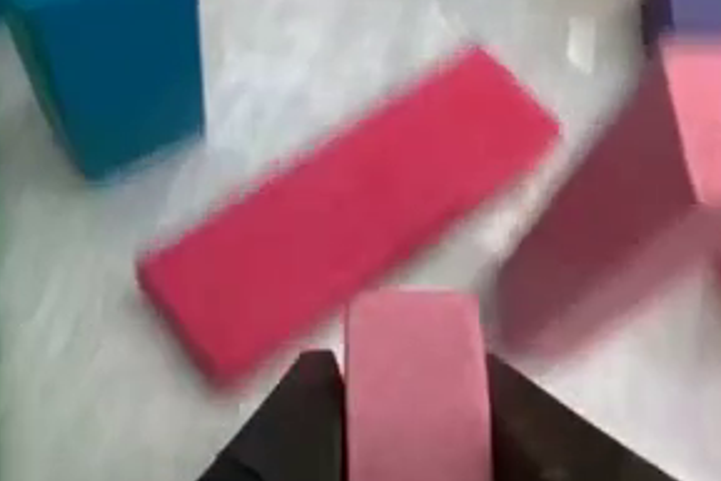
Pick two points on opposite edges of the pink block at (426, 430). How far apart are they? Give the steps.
True size ≈ 1.5 cm
Opposite edges: (347, 432), (489, 429)
Size in the image = √((489 − 347)² + (432 − 429)²) = 142 px
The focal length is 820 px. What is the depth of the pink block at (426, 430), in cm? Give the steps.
Depth = focal length × true size ÷ size in the image = 820 × 1.5 ÷ 142 = 8.7 cm
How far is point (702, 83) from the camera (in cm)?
10.6
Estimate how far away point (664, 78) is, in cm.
10.6
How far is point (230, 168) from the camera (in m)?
0.179
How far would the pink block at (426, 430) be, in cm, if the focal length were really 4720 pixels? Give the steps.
Depth = focal length × true size ÷ size in the image = 4720 × 1.5 ÷ 142 = 49.9 cm
